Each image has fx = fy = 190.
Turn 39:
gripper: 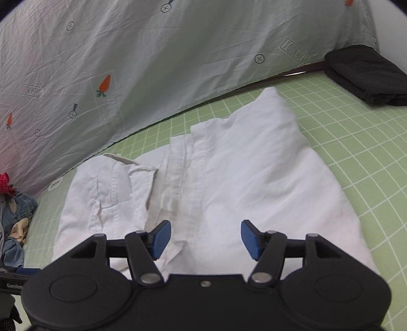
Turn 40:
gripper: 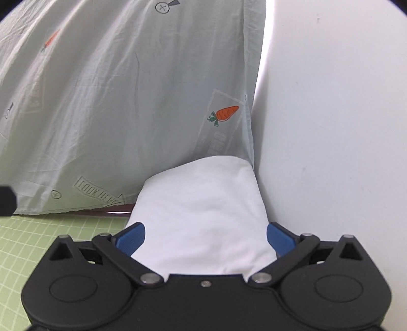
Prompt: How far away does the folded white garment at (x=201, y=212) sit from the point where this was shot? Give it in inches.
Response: 13.7 in.

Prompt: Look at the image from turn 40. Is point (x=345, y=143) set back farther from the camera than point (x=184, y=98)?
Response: No.

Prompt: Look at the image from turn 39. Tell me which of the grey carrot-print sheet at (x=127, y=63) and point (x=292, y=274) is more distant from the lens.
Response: The grey carrot-print sheet at (x=127, y=63).

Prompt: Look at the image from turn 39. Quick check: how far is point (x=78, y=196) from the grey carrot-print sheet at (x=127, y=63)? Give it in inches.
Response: 14.8 in.

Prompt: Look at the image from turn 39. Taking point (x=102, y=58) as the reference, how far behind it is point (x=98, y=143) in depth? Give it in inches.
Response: 6.5 in.

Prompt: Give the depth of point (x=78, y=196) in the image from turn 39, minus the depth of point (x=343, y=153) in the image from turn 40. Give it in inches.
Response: 4.0 in.

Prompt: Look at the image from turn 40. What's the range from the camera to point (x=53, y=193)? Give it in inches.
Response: 15.3 in.

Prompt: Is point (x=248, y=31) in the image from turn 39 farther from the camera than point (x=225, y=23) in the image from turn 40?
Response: Yes.

